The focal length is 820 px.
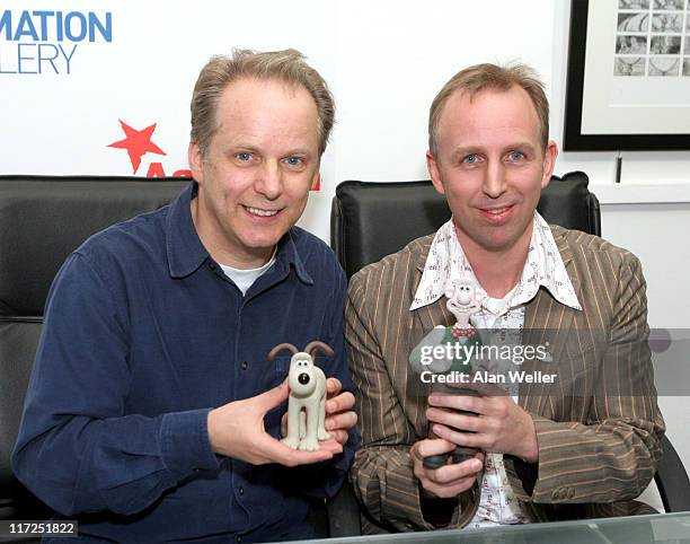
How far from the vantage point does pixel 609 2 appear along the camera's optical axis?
2094 mm

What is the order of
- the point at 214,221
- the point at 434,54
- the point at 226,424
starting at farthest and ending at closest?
the point at 434,54, the point at 214,221, the point at 226,424

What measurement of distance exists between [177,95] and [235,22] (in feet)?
0.74

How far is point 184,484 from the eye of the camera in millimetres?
1358

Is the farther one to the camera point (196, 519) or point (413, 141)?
point (413, 141)

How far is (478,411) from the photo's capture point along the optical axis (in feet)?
3.89

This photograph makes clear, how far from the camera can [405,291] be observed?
1506mm

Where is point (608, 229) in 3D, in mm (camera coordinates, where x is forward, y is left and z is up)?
(2250, -721, 116)

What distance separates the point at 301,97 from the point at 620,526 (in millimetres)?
810

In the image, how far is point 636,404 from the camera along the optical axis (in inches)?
57.2

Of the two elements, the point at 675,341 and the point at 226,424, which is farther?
the point at 675,341

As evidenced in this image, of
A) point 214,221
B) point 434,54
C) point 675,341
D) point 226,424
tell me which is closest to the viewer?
point 226,424

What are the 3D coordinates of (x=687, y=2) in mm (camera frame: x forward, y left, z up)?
(2133, -888, 698)

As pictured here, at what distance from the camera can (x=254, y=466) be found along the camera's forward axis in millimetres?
1405

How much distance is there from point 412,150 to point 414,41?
27cm

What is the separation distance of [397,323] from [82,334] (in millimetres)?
542

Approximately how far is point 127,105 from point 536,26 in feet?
3.44

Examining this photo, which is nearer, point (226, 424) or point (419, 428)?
point (226, 424)

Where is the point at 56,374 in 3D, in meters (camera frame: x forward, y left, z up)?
(1.25, 0.44, -0.16)

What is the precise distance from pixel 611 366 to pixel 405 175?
86cm

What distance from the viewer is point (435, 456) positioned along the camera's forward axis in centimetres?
122

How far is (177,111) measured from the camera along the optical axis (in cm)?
202

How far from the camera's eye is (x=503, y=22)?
82.6 inches
